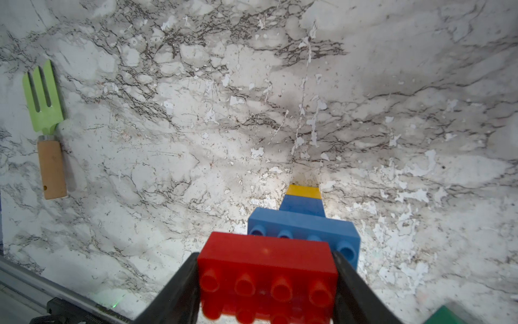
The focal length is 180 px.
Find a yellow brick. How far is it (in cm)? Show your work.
Pixel: (295, 190)
Opposite edges: (288, 189), (320, 193)
Span in pixels = √((320 − 288)² + (193 − 189)²) = 32 px
Physical span ≈ 3.1 cm
Depth = focal length × physical span ÷ span in pixels = 180 × 3.1 ÷ 32 = 17.4 cm
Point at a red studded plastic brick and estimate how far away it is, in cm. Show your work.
Pixel: (267, 278)
Opposite edges: (199, 275), (336, 287)
Span in pixels = √((336 − 199)² + (287 − 275)²) = 138 px
Physical span ≈ 5.2 cm
Depth = focal length × physical span ÷ span in pixels = 180 × 5.2 ÷ 138 = 6.8 cm
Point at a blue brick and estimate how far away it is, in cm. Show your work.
Pixel: (268, 222)
Opposite edges: (252, 212), (359, 247)
Span in pixels = √((359 − 252)² + (247 − 212)²) = 113 px
Physical span ≈ 6.0 cm
Depth = focal length × physical span ÷ span in pixels = 180 × 6.0 ÷ 113 = 9.6 cm
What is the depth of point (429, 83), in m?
0.161
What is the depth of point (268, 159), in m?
0.203
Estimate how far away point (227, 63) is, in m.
0.205
